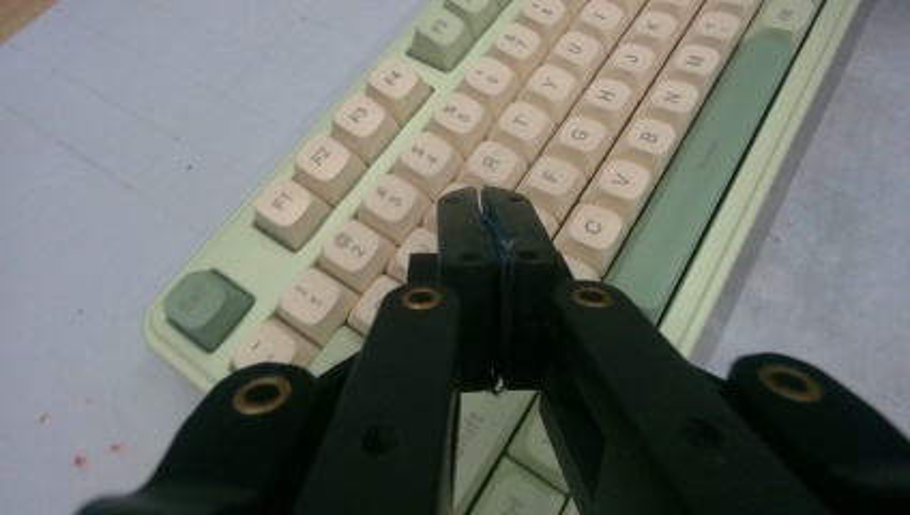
Question: Moving the green Esc key horizontally to reach the long green space bar: right or left?
Answer: Right

Question: To get the green Esc key onto the long green space bar, is the required image direction down or up?
Answer: Up

Question: Considering the gripper fingers open to 2 inches, is the green Esc key narrow enough to fit between them?
Answer: Yes

